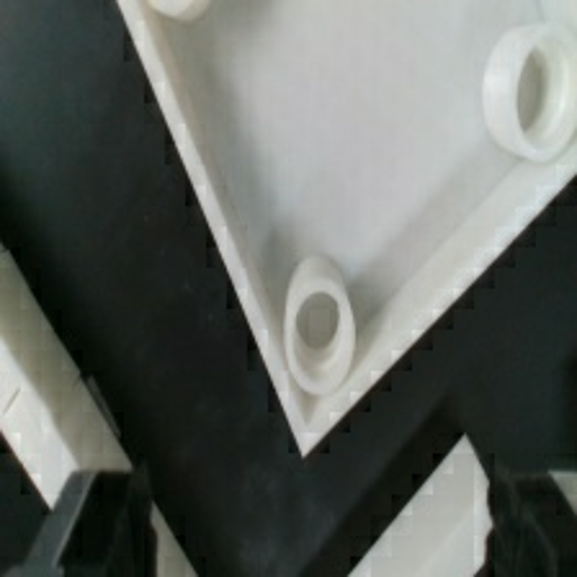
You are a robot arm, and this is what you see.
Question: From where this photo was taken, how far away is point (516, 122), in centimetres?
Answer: 17.7 cm

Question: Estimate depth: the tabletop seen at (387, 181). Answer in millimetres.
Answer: 203 mm

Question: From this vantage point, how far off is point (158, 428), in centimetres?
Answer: 22.3 cm

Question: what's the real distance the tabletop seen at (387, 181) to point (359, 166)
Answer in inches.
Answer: 0.6 in

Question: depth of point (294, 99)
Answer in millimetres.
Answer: 196 mm

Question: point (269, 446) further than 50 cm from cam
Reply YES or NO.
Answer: NO

